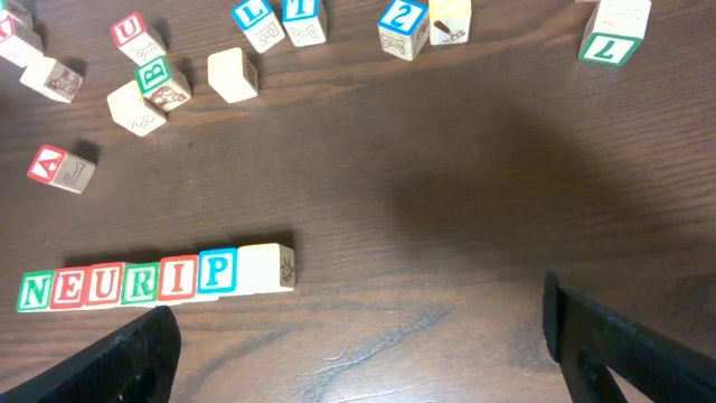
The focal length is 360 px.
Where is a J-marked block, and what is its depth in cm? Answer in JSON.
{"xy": [232, 71], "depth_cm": 28.9}
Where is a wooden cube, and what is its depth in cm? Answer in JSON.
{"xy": [138, 38], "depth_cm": 32.3}
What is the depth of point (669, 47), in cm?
25.7
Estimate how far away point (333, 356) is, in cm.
24.2
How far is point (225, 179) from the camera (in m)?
0.298
